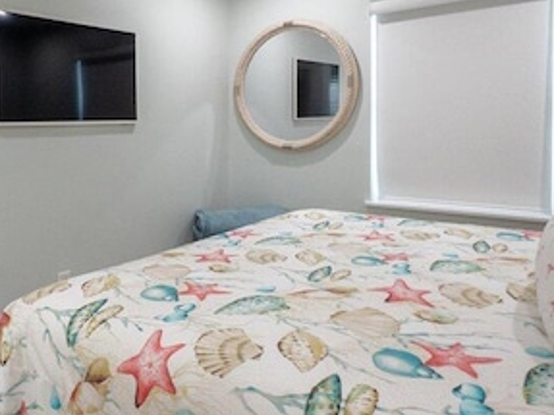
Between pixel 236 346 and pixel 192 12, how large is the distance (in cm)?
268

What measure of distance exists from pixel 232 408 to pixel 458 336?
0.55 meters

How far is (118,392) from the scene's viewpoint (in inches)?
42.4

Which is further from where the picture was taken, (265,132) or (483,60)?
(265,132)

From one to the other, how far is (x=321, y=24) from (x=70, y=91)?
1.66 metres

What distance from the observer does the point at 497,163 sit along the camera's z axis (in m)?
3.00

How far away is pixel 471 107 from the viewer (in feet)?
9.89

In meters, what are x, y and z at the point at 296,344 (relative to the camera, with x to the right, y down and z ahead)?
(0.02, 0.28, 1.13)

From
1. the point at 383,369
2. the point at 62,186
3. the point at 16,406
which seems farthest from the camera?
the point at 62,186

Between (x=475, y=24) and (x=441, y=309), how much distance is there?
206 cm

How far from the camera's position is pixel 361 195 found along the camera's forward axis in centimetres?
329

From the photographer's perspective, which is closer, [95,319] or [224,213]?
[95,319]

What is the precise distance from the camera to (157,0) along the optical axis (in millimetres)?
2892

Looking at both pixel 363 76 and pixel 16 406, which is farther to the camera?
pixel 363 76

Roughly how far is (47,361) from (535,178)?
8.46 ft

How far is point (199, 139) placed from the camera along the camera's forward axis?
3.42 m

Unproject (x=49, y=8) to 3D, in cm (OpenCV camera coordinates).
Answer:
(-115, -102, 223)

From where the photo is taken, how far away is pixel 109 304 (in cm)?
125

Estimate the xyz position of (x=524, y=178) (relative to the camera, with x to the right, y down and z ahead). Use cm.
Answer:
(119, -18, 296)

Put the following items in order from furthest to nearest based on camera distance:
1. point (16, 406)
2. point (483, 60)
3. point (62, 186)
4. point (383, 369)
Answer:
point (483, 60) > point (62, 186) > point (16, 406) > point (383, 369)

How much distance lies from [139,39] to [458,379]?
2472 mm

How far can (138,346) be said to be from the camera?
3.63 ft

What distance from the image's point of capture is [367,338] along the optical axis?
46.9 inches
